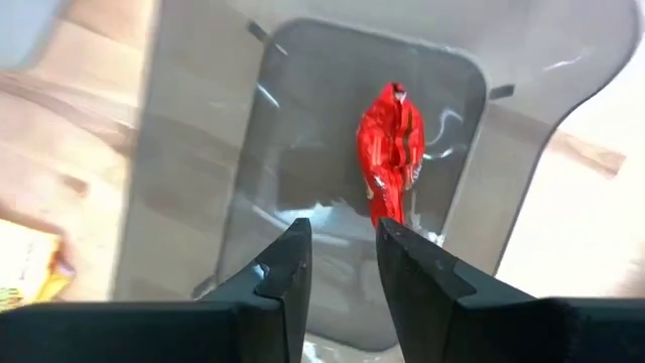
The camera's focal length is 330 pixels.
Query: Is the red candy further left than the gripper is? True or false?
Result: false
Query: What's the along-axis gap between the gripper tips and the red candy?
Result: 57 mm
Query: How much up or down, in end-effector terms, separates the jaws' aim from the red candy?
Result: up 18 mm
